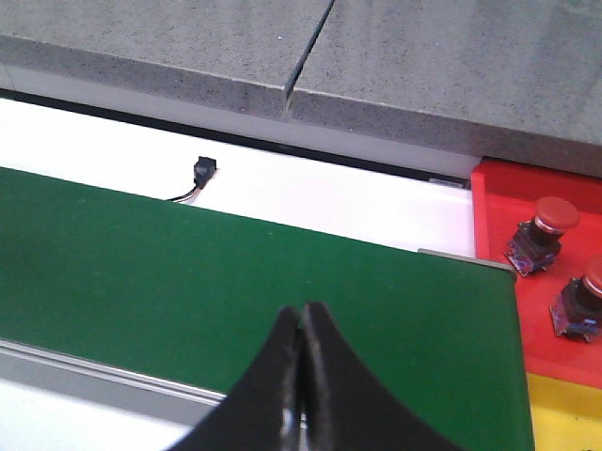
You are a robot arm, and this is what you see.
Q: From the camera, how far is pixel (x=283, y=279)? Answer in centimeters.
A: Roughly 34.9 cm.
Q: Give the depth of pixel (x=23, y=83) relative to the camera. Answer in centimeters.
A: Roughly 58.7 cm from the viewpoint.
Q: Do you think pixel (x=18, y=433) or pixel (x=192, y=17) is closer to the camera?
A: Should be pixel (x=18, y=433).
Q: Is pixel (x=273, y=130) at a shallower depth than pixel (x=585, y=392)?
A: no
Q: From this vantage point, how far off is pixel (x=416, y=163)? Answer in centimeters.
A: 54.6 cm from the camera.
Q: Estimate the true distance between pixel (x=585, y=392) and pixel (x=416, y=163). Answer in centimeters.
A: Estimated: 28.6 cm.
